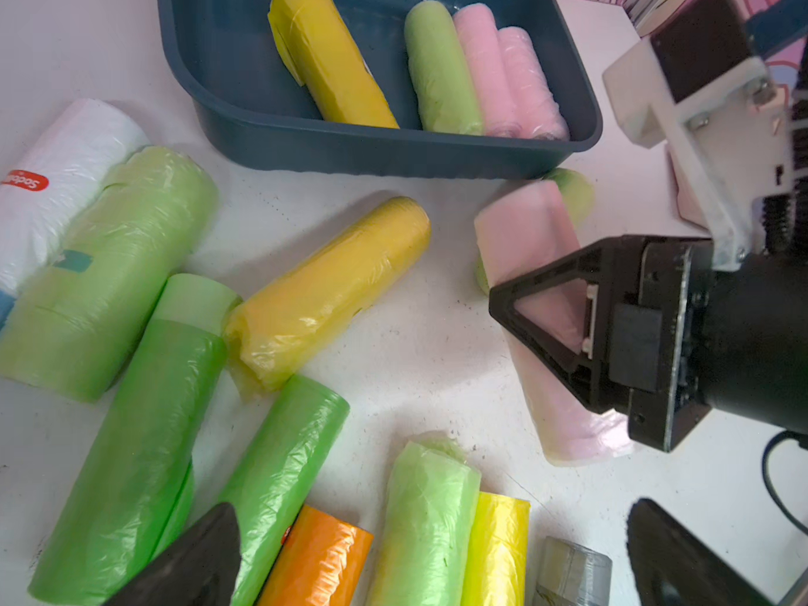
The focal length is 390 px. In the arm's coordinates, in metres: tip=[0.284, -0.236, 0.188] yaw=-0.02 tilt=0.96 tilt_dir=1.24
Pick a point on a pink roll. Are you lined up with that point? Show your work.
Pink roll: at (528, 244)
Where the gripper would land if lowered vertically: (326, 508)
Gap right in the image ≈ 0.072 m
Gap up in the image ≈ 0.115 m
Image right, in the arm's axes = (cos(yaw), sin(yaw)) = (cos(-0.02), sin(-0.02)) = (1.000, -0.020)
Image up, in the arm's axes = (-sin(yaw), cos(yaw)) = (0.020, 1.000)
Move = gap right * image right + gap up * image up = 0.072 * (1.000, -0.020) + 0.115 * (0.020, 1.000) = (0.074, 0.114) m
Goal = tip + move = (0.284, -0.236) + (0.074, 0.114) = (0.358, -0.122) m
Length of the move = sqrt(0.074^2 + 0.114^2) = 0.136 m
Lined up (within 0.02 m)? 0.136 >= 0.02, so no
